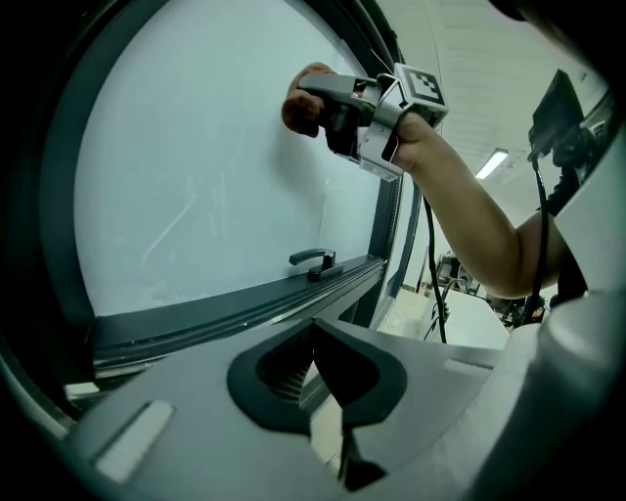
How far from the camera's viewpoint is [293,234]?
11.36 inches

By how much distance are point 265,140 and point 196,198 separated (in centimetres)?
13.8

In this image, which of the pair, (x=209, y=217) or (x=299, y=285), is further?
(x=299, y=285)

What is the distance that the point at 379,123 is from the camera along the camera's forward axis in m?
0.136

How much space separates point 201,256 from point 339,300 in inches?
11.80

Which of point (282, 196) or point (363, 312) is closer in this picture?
point (282, 196)

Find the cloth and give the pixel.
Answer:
(301, 99)

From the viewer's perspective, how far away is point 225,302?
0.596 feet

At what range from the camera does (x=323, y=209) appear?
34.1cm

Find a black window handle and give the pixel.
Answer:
(329, 261)

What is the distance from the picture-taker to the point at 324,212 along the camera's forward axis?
34.7cm

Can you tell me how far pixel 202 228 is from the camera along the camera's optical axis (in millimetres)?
165

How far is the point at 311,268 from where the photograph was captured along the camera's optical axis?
0.314 meters

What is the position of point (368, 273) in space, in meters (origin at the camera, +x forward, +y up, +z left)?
(0.477, -0.082, -0.185)

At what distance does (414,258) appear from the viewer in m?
2.709

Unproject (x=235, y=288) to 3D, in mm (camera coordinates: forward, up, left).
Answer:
(216, -62, 125)

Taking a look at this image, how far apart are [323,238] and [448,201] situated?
10.56 inches

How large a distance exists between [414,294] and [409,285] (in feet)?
0.752

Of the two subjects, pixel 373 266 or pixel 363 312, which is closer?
pixel 373 266
